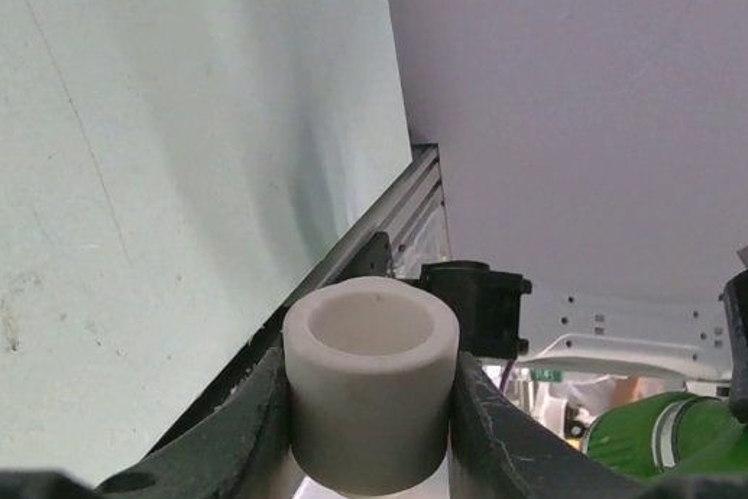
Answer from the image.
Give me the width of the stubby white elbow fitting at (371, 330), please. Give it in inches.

That'd be about 1.1in.

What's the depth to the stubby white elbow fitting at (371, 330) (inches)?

It's roughly 5.1in from the lens.

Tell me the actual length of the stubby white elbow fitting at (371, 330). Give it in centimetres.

I'd guess 4.4cm.

